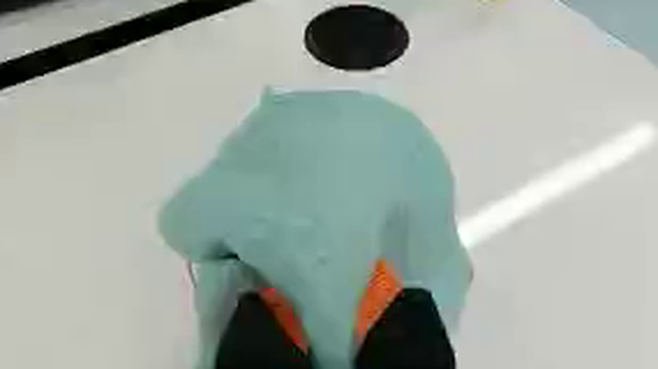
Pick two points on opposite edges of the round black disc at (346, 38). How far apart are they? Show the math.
True size ≈ 8.8 cm
Edges: (305, 38), (407, 38)
Size in pixels = 407 − 305 = 102 px
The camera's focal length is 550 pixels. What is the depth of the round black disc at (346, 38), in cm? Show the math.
Depth = focal length × true size / size in pixels = 550 × 8.8 / 102 = 47.5 cm
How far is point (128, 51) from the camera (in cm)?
47.1
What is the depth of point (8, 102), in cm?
43.3
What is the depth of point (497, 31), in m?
0.49
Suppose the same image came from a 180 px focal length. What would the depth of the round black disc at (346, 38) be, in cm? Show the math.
Depth = focal length × true size / size in pixels = 180 × 8.8 / 102 = 15.5 cm
